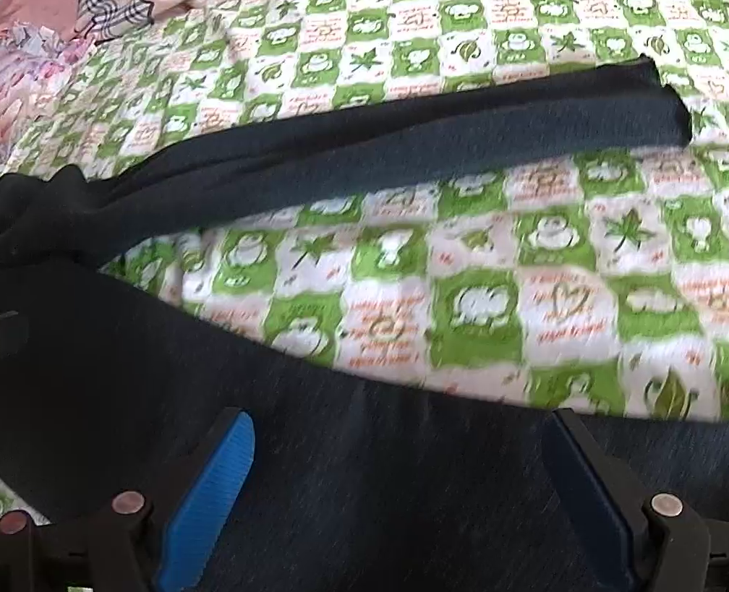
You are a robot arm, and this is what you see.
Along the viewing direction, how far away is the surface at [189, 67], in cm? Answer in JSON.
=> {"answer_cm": 39.4}
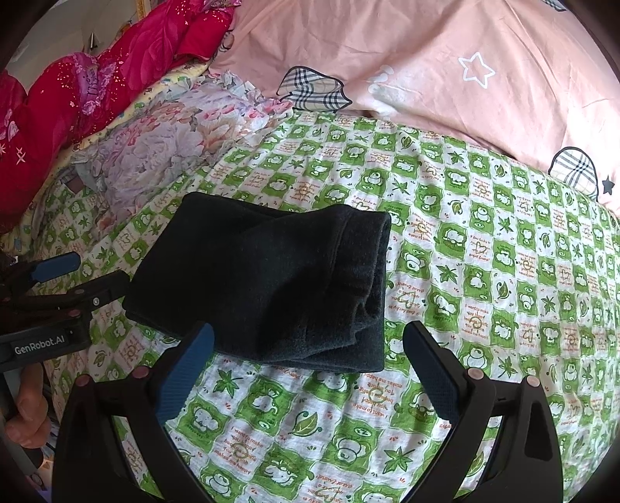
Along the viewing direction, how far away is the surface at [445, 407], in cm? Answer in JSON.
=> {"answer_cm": 6.3}
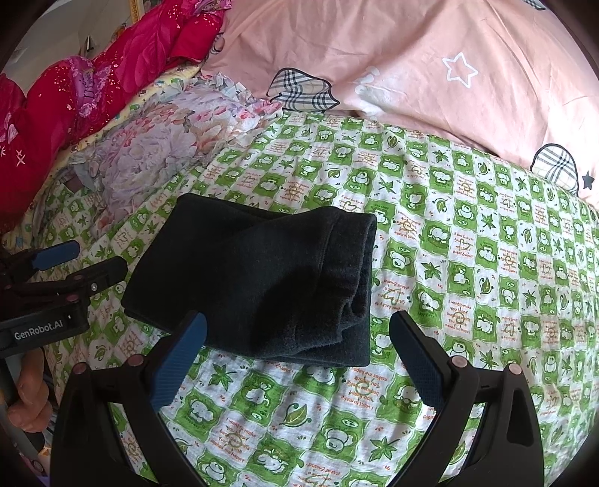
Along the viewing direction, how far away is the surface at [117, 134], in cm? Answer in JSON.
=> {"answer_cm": 34.3}
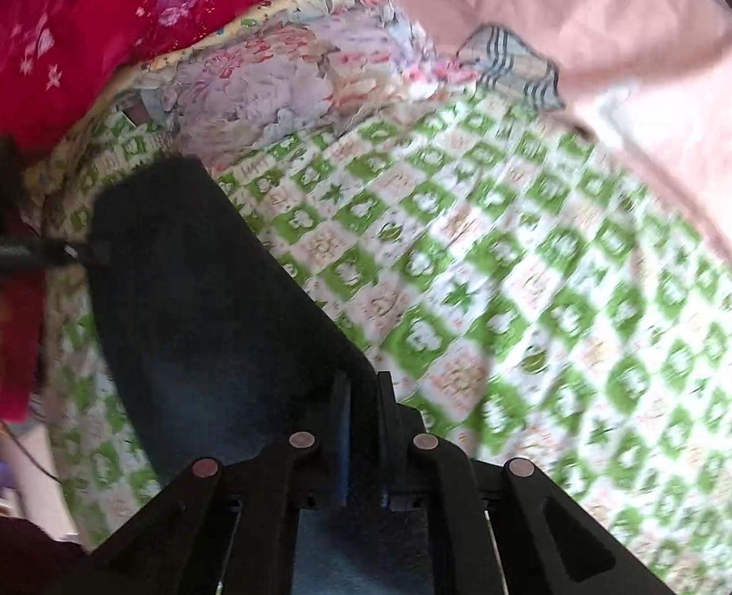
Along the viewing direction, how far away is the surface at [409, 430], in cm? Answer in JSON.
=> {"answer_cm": 8.6}
